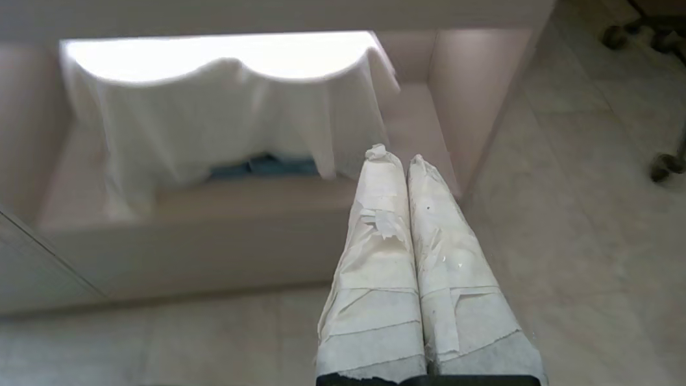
what is distance of the spot at (x=68, y=100) to the camera
Answer in mm. Answer: 938 mm
Judging from the image, how far is the spot at (x=68, y=100) from the spot at (x=12, y=297)? Answer in mm. Answer: 477 mm
how far away is the spot at (x=152, y=9) from the camera in this shot
Answer in mm. Answer: 467 mm
